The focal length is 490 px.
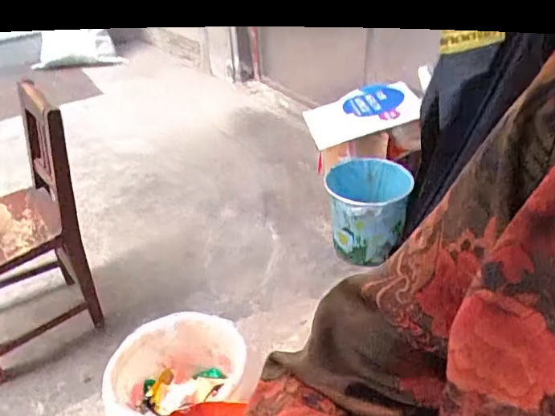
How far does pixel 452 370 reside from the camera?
224 millimetres

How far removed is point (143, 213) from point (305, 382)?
1.23m

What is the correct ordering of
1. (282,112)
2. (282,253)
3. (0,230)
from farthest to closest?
(282,112) → (282,253) → (0,230)

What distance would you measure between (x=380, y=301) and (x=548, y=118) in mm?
133

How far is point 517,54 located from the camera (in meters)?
0.94

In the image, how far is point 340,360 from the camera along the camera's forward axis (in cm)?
31.7

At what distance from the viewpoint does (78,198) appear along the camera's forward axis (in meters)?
1.65

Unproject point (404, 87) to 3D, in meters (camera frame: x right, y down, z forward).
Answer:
(0.327, -0.312, 1.293)

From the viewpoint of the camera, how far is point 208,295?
123.8 centimetres

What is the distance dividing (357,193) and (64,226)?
0.69m

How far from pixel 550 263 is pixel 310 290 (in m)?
0.98

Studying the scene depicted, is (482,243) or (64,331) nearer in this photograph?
(482,243)

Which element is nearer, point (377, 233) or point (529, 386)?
point (529, 386)

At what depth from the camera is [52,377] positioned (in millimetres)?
1070

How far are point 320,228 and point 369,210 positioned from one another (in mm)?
269

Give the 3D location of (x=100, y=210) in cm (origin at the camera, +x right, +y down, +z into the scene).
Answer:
(-59.3, 0.7, 163.1)

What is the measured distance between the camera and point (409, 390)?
29.7 cm

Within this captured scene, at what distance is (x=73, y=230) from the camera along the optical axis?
1.03 m

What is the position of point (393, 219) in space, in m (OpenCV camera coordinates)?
(0.262, 0.027, 1.138)

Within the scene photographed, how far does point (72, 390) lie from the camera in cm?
103.6

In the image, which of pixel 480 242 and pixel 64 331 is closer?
pixel 480 242

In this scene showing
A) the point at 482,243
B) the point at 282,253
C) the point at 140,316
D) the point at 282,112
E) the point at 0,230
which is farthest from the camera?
the point at 282,112

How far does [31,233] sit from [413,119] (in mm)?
891
